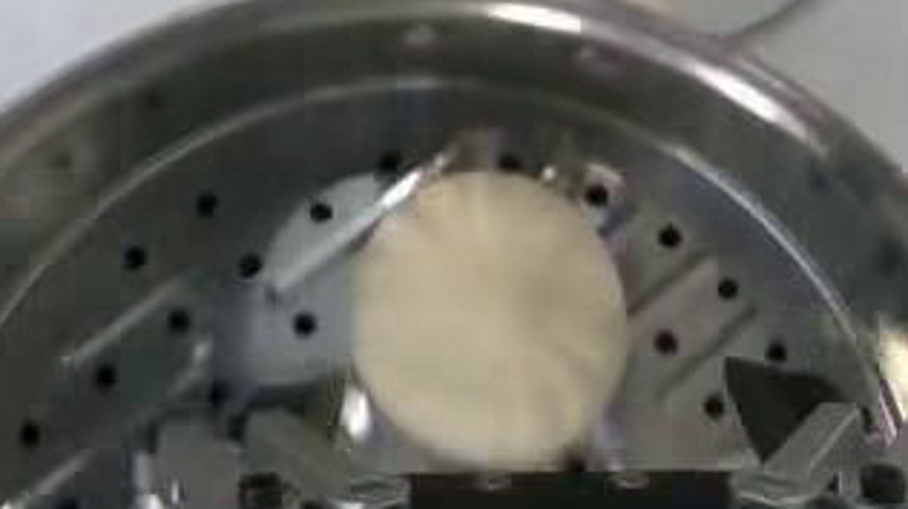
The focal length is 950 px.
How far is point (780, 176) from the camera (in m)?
0.24
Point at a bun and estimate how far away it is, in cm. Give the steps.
Position in the image: (484, 340)
Opposite edges: (354, 320), (627, 320)
Apparent size = 627 − 354 = 273 px
Physical size ≈ 6.9 cm
Depth = focal length × physical size / apparent size = 950 × 6.9 / 273 = 24.0 cm
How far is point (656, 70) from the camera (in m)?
0.23
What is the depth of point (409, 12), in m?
0.22
